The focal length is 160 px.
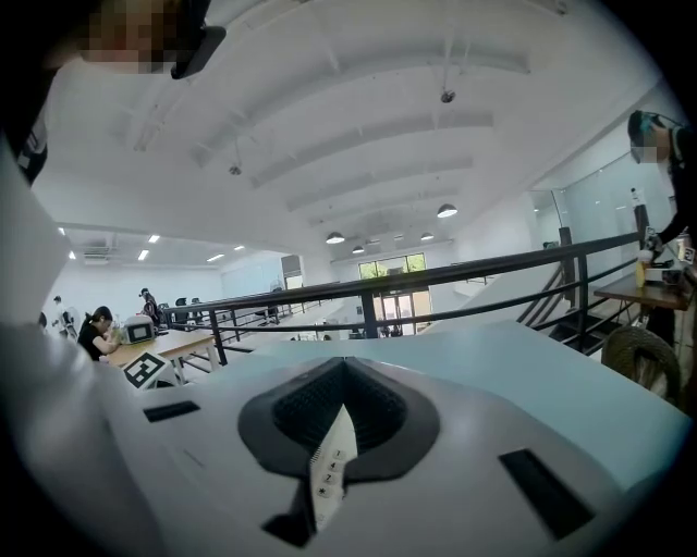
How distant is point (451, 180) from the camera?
4083mm

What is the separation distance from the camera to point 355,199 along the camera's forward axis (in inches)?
200.51

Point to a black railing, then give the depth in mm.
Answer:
[436,277], 728 mm

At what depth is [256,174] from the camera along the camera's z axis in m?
3.339

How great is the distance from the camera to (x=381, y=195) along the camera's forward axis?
4.939 meters

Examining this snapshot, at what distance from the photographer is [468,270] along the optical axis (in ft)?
2.231

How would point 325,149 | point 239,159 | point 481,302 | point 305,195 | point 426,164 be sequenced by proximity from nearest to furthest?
point 481,302 → point 239,159 → point 325,149 → point 426,164 → point 305,195

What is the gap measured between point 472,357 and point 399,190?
539.1 centimetres

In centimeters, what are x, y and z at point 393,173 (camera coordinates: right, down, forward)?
(126.9, -281.9, 403.3)

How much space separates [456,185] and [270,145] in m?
5.296

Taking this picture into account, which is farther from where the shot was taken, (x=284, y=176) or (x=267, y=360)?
(x=284, y=176)

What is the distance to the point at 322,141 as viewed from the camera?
9.372ft

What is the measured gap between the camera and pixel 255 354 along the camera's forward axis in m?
0.704

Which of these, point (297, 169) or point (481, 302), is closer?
point (481, 302)

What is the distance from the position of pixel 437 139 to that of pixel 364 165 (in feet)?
6.072

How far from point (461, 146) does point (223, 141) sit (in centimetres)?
496.9

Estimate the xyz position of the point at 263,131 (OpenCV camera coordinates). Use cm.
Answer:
(-152.3, -260.5, 219.6)

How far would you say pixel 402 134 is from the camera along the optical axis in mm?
2683
